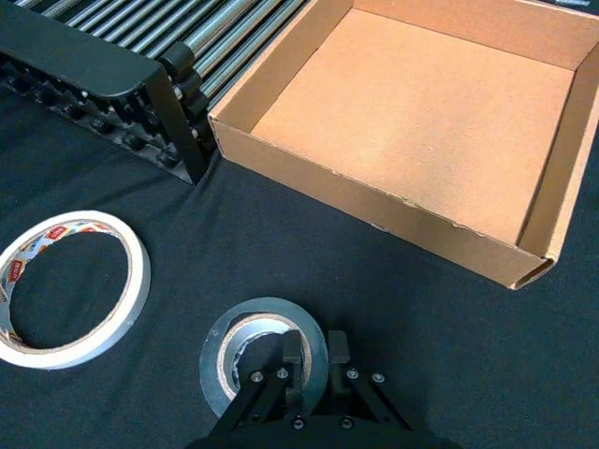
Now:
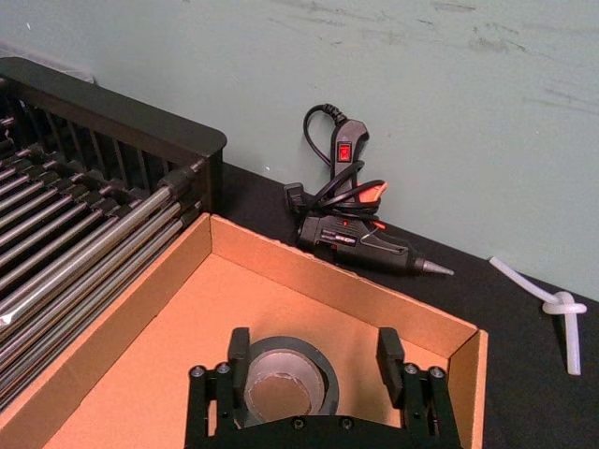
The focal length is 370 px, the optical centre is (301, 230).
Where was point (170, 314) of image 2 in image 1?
[330, 46]
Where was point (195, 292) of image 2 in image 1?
[346, 32]
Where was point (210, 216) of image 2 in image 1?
out of view
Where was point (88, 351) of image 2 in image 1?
[287, 46]
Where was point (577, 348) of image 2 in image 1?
out of view
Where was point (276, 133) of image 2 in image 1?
out of view
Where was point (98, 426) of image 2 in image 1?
[295, 107]
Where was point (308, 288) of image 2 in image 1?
[445, 21]
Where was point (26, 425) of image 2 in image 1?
[259, 85]
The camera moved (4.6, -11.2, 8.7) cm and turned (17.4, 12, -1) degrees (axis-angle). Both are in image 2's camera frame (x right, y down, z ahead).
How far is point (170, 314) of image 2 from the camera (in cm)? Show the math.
Same point in image 1: (330, 46)
Lens distortion: small
With the camera's turn undone = (330, 46) rotated by (-17.4, -12, 1) degrees = (255, 171)
Parallax in y = 171 − 314 = -143 px
Pixels from centre = 171 − 230 = -59 px
Depth = (focal length × move down − pixels from centre × move ahead) ÷ parallax = (370 × (-11.2) − (-59) × 8.7) ÷ (-143) = (-4144 − (-513.3)) ÷ (-143) = -3630.7 ÷ (-143) = 25.4 cm
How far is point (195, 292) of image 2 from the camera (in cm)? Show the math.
Same point in image 1: (346, 32)
Lens distortion: small
With the camera's turn undone = (346, 32) rotated by (-17.4, -12, 1) degrees = (269, 161)
Parallax in y = 161 − 292 = -131 px
Pixels from centre = 161 − 230 = -69 px
Depth = (focal length × move down − pixels from centre × move ahead) ÷ parallax = (370 × (-11.2) − (-69) × 8.7) ÷ (-131) = (-4144 − (-600.3)) ÷ (-131) = -3543.7 ÷ (-131) = 27.1 cm
